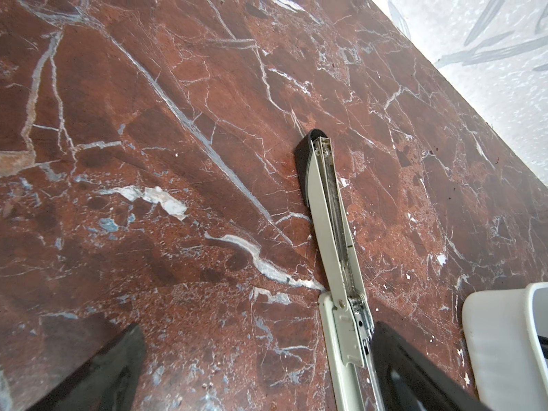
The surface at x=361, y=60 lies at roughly 13.6 inches from the camera.
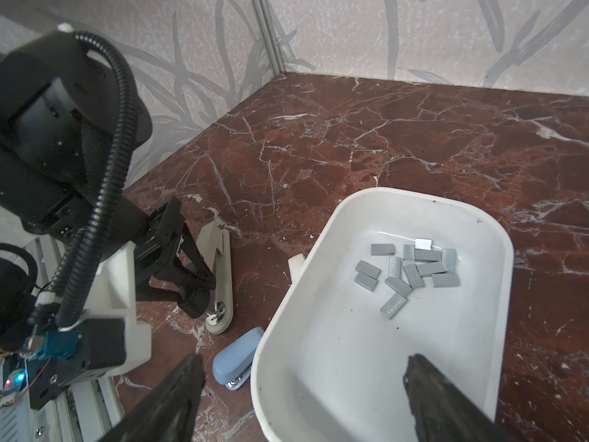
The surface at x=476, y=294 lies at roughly 9.6 inches from the camera.
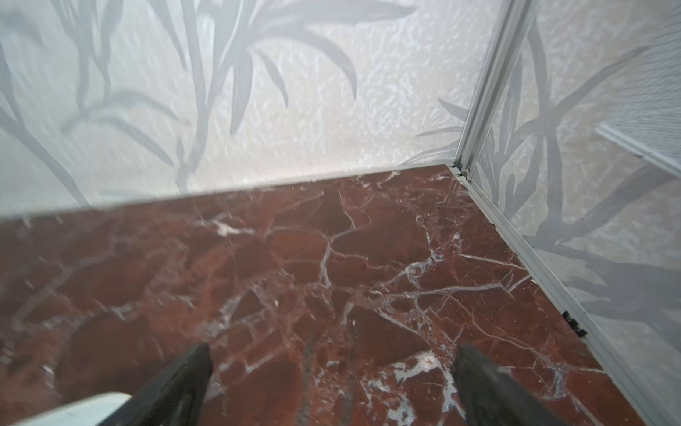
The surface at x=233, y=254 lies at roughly 14.9 inches from the camera.
